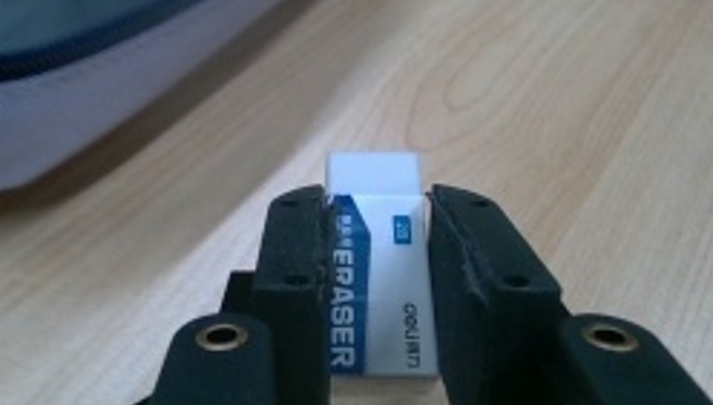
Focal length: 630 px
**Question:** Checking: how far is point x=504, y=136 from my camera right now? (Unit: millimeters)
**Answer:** 186 mm.

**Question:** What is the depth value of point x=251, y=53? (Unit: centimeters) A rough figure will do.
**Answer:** 20 cm.

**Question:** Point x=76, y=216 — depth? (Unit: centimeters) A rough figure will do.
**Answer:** 16 cm.

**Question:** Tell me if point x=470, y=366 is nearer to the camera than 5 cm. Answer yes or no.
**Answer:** No.

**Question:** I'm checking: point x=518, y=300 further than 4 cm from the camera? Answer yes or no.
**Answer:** Yes.

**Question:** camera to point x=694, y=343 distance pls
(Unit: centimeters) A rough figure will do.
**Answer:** 15 cm.

